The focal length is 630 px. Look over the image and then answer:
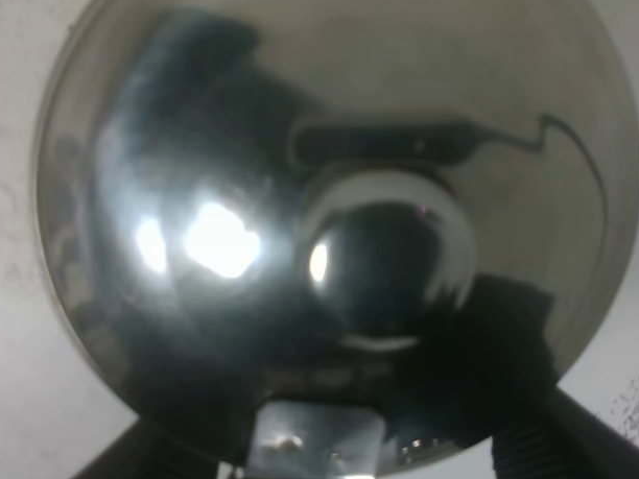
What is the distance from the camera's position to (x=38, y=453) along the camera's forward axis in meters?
0.17

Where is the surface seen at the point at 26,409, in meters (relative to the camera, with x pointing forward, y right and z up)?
(0.171, -0.079, -0.046)

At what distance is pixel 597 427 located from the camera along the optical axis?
0.09 metres

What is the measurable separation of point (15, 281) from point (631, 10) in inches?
6.79

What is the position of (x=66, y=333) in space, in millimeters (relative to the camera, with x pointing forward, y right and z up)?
(168, -67, -25)

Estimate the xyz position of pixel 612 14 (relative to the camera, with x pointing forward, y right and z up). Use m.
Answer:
(0.162, 0.075, 0.058)

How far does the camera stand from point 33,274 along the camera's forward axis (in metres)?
0.16

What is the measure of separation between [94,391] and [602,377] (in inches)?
5.67

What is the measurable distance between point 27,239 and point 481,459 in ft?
0.46

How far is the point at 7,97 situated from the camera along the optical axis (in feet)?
0.51

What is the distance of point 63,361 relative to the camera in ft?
0.56

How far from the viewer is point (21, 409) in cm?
17.1

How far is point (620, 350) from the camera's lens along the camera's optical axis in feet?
0.60

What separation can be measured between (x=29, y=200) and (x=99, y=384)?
52mm

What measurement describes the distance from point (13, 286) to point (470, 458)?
0.14 m

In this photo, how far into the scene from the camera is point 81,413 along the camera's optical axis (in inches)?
6.79

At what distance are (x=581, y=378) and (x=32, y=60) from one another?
0.17 meters

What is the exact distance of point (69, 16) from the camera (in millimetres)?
151
